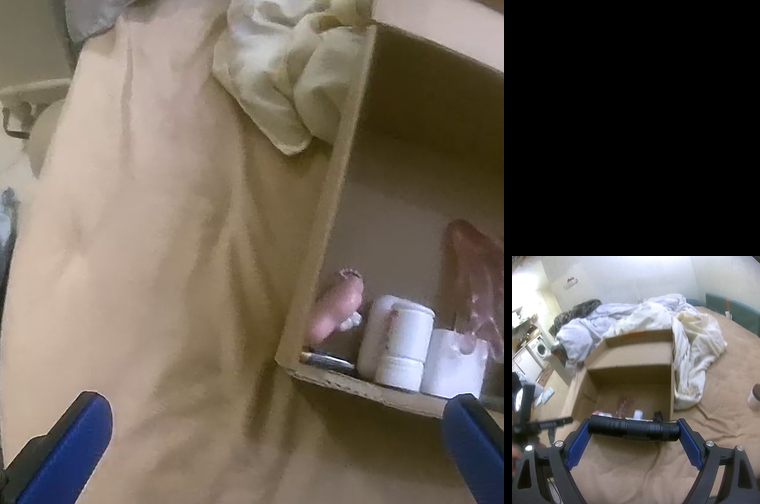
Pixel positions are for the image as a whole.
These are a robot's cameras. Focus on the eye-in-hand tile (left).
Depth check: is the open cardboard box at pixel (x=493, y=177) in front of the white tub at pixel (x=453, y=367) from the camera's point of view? No.
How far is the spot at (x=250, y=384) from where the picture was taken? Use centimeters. 22.0 centimeters or so.
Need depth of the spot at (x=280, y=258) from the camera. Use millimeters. Estimated at 257 millimeters.
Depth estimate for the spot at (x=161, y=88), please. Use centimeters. Maybe 32.2 centimeters.
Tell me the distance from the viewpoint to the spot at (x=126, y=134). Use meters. About 0.298 meters.
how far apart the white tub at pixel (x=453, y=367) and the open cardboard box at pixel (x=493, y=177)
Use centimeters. That's roughly 15.5 centimeters.
